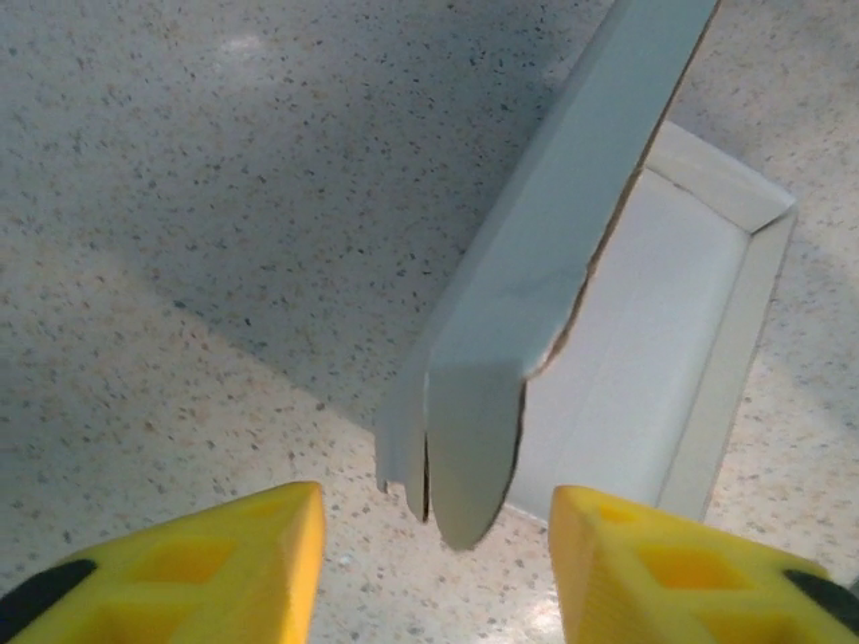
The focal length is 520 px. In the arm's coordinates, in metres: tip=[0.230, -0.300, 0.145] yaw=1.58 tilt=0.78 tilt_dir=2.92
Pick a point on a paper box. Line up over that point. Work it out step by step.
Paper box: at (580, 356)
Going straight down, the gripper lands at: (368, 488)
Error right in the image ≈ 0.099 m
Error up in the image ≈ 0.060 m
Image right, in the arm's axes = (cos(yaw), sin(yaw)) = (cos(1.58), sin(1.58)) = (-0.009, 1.000)
Image up, in the arm's axes = (-sin(yaw), cos(yaw)) = (-1.000, -0.009)
Move = error right × image right + error up × image up = 0.099 × (-0.009, 1.000) + 0.060 × (-1.000, -0.009) = (-0.061, 0.098) m
Target = tip + move = (0.230, -0.300) + (-0.061, 0.098) = (0.169, -0.202) m
Distance to move = √((-0.061)² + 0.098²) = 0.115 m
Lined up already (within 0.02 m)? 0.115 ≥ 0.02, so no
